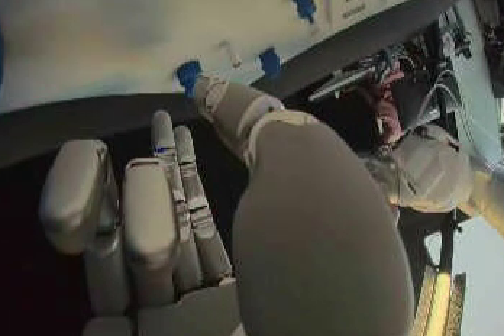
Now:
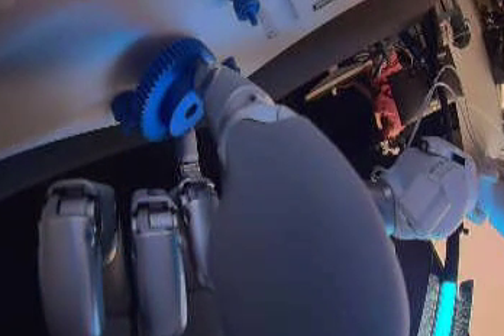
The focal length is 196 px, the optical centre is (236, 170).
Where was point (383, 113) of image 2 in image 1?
[384, 119]
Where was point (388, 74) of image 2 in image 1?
[391, 81]
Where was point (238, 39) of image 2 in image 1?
[284, 33]
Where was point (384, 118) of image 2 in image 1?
[385, 123]
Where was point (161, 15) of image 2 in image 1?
[248, 2]
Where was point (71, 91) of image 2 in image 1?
[157, 48]
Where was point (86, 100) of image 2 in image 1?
[161, 61]
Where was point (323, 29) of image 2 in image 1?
[343, 34]
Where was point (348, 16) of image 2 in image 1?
[364, 24]
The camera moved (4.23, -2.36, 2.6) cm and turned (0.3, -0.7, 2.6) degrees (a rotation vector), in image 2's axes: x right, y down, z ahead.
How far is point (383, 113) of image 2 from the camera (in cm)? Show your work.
Match in image 1: (384, 119)
Lens distortion: too large to triangulate
Depth by eye ≈ 130.7 cm
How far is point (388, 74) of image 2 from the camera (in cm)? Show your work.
Match in image 1: (391, 81)
Lens distortion: too large to triangulate
Depth by eye ≈ 113.3 cm
